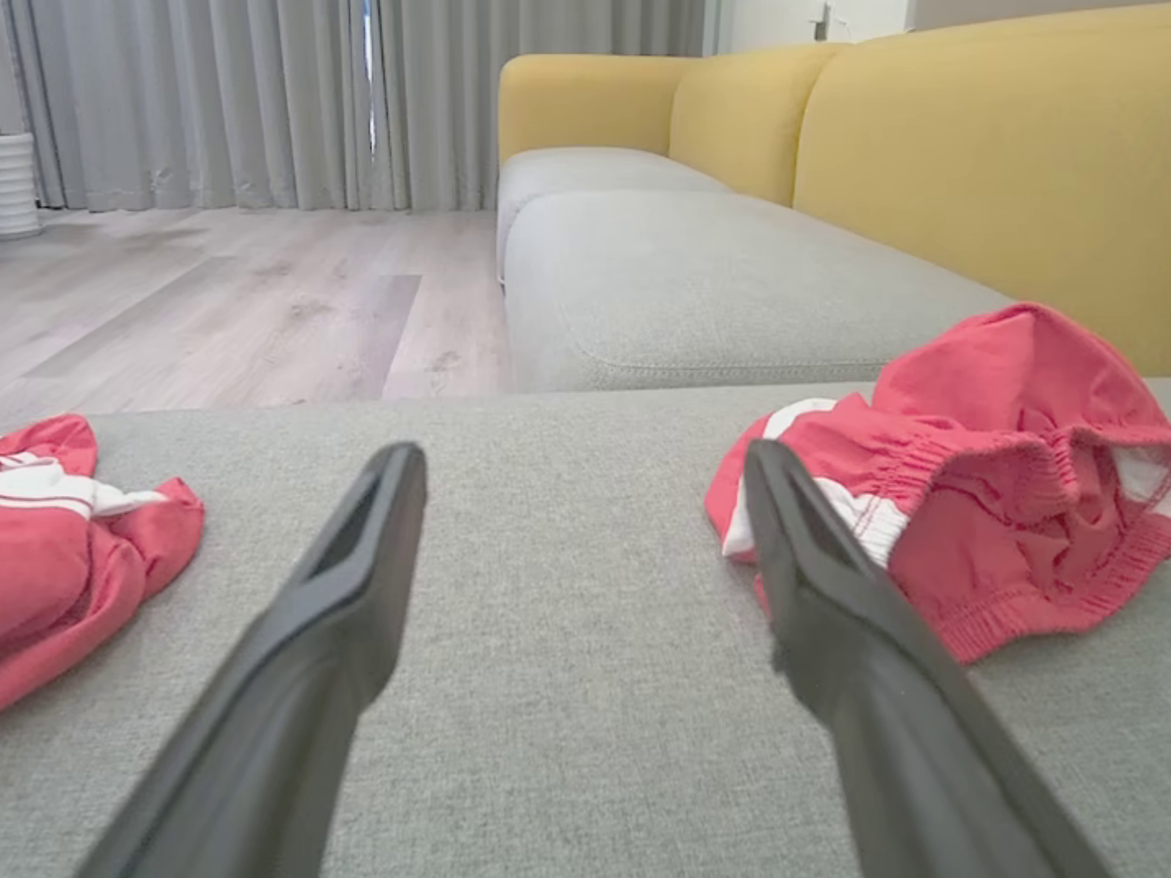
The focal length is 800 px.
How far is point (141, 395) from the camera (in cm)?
149.8
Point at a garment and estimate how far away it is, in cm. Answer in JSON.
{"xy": [1012, 479], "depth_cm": 27.5}
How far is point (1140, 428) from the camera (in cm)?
30.1
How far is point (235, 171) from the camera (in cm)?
350.4
